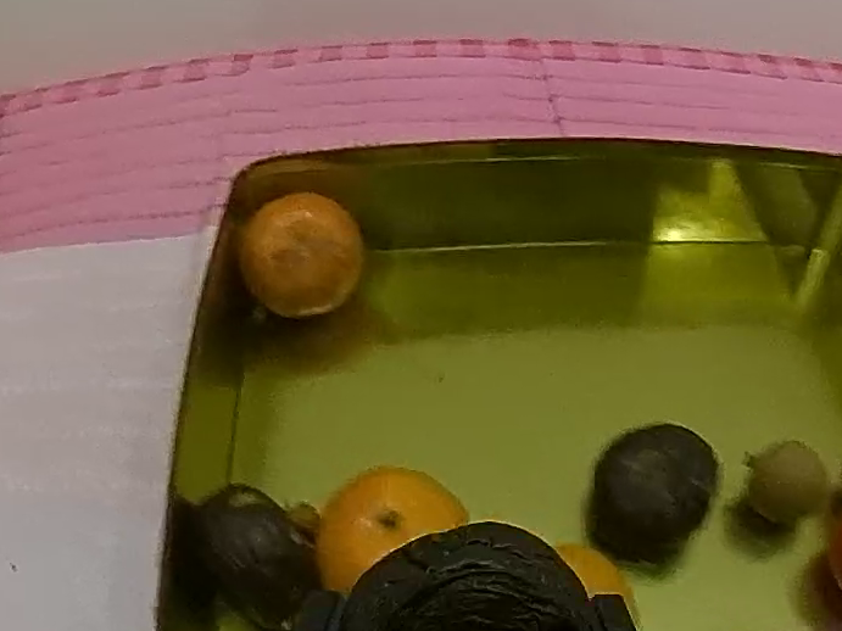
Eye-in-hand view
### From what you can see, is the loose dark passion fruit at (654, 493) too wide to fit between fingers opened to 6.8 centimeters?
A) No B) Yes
A

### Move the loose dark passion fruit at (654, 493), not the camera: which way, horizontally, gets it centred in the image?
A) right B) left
B

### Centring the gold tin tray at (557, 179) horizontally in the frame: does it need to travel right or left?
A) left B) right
A

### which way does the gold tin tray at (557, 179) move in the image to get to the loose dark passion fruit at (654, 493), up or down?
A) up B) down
B

